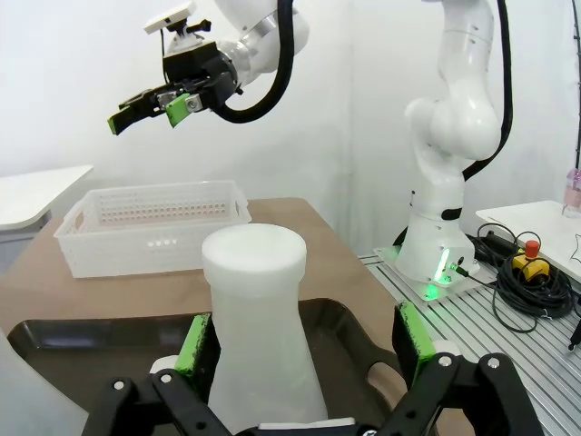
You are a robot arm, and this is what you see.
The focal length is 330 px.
nearer the camera? pixel (x=72, y=221) or pixel (x=378, y=200)
pixel (x=72, y=221)

Between pixel (x=152, y=388) and pixel (x=34, y=141), which is at greater depth?
pixel (x=34, y=141)

Give me the range from the camera to pixel (x=176, y=25). I need it in inches.
13.9

